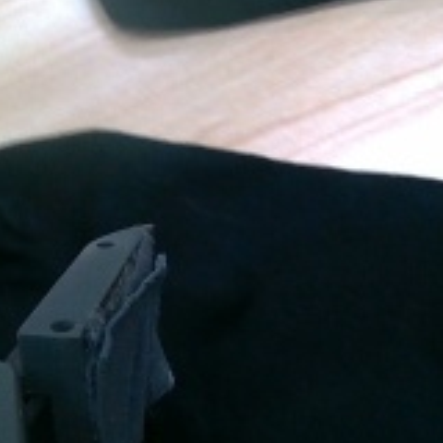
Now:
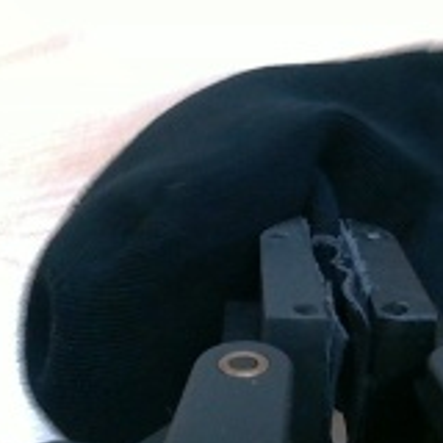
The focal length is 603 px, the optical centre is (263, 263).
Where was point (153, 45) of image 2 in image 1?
out of view
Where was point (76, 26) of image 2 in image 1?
out of view
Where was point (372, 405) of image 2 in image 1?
on the gripper
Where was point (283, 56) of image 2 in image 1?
out of view
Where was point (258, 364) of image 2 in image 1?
on the gripper
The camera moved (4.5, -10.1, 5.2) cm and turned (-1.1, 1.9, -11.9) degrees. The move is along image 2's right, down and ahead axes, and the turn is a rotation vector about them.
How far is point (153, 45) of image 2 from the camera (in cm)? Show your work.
Same point in image 1: out of view, so can't triangulate
Depth: about 14.4 cm
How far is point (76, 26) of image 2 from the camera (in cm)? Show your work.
Same point in image 1: out of view, so can't triangulate
Depth: about 14.2 cm
